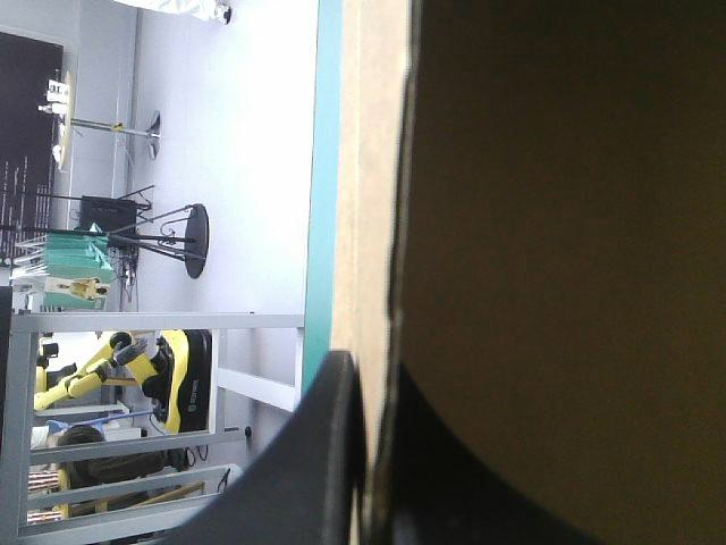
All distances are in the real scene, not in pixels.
- line length pixel <83, 123> to pixel <259, 211>: 3.02m.
- line length pixel <310, 428> to pixel <86, 261>: 3.80m.
- line length pixel <129, 471> to pixel <51, 320>: 2.05m.
- closer to viewer pixel <310, 428> vs pixel <259, 211>: Pixel <310, 428>.
- estimated depth of pixel <51, 320>: 1.59m.
- pixel <129, 471> distance from viewpoint: 3.26m.
